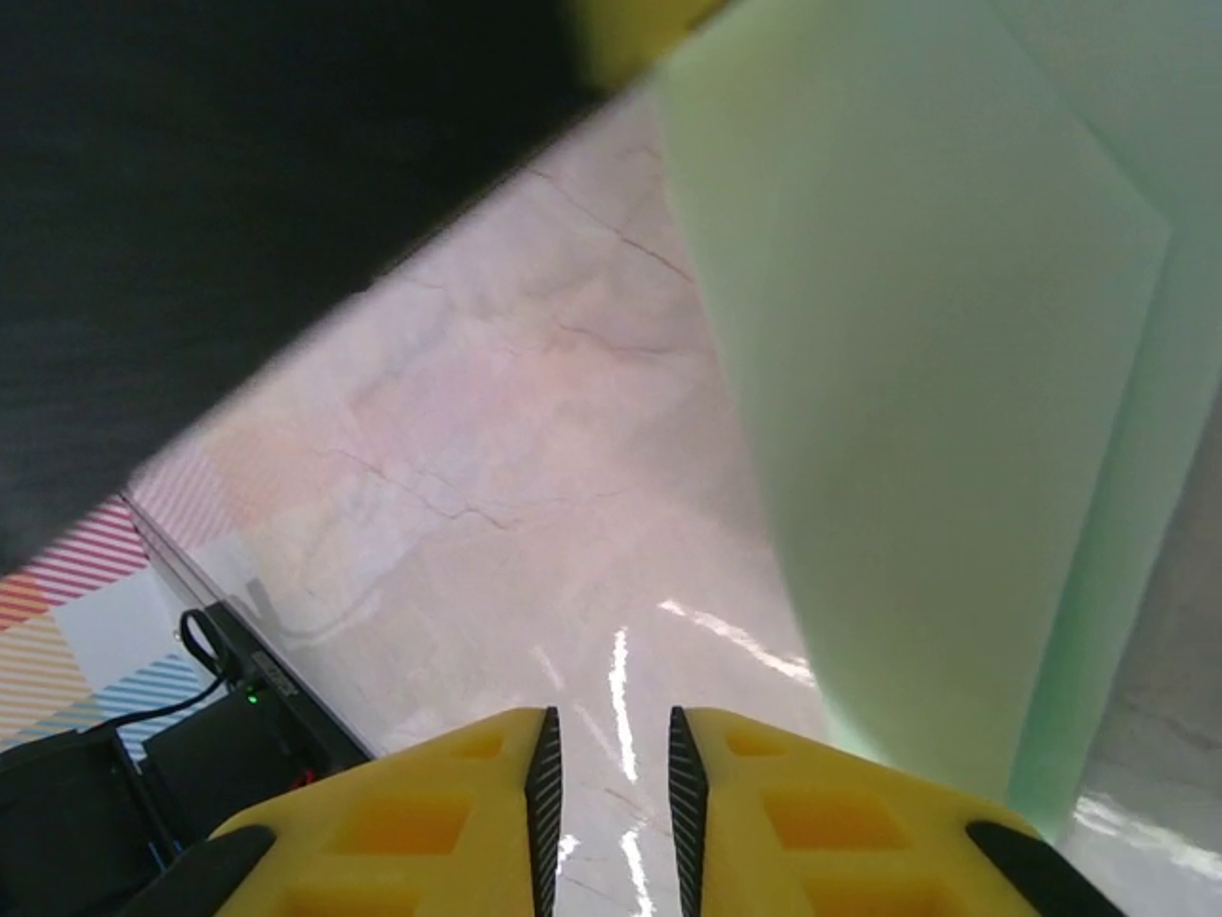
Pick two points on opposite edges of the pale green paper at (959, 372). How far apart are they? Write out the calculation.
Real size ≈ 4.6 cm
Endpoints: (750, 436), (1144, 317)
Apparent size = √((1144 - 750)² + (436 - 317)²) = 412 px
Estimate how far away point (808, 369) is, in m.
0.090
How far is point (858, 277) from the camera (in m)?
0.081
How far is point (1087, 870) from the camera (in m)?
0.088
